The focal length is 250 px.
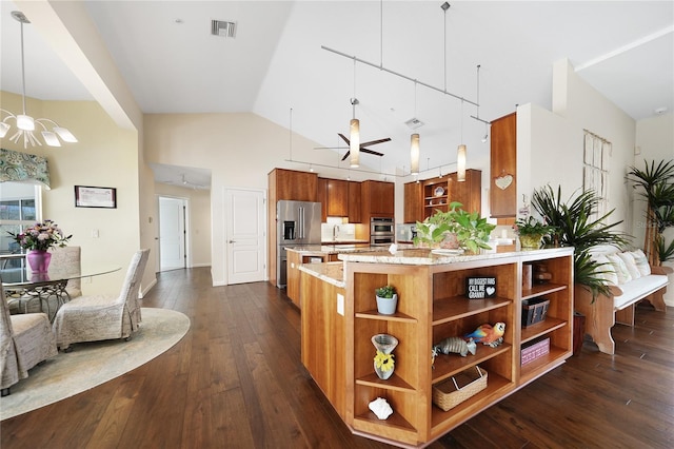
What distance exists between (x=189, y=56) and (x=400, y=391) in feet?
15.0

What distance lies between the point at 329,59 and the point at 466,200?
3932mm

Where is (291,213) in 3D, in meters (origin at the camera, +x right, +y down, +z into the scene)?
(-0.97, -0.23, 5.35)

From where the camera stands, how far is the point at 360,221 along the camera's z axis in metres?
6.85

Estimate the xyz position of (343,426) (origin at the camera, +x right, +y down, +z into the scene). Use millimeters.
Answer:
(43, 1268, 1585)

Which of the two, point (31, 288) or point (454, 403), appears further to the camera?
point (31, 288)

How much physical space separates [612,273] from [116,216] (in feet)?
22.6

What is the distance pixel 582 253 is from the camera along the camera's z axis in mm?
2559

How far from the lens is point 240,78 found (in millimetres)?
4254

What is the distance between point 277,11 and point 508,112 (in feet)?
11.5

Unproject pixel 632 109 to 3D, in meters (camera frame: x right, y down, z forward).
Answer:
(4.46, -1.74, 3.81)

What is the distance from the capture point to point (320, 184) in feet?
20.6

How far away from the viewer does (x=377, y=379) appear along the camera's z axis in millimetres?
1539

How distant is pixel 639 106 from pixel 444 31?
3365mm

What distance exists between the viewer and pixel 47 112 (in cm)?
385

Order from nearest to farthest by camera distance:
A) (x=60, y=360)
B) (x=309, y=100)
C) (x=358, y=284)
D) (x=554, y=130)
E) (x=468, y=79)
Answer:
(x=358, y=284)
(x=60, y=360)
(x=554, y=130)
(x=468, y=79)
(x=309, y=100)

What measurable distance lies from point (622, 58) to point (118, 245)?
7.24 meters

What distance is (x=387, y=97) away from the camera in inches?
167

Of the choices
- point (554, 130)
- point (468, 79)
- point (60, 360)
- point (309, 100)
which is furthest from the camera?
point (309, 100)

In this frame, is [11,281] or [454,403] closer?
[454,403]

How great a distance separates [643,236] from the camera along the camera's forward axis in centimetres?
419

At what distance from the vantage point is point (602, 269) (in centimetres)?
296

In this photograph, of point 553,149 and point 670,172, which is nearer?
point 553,149
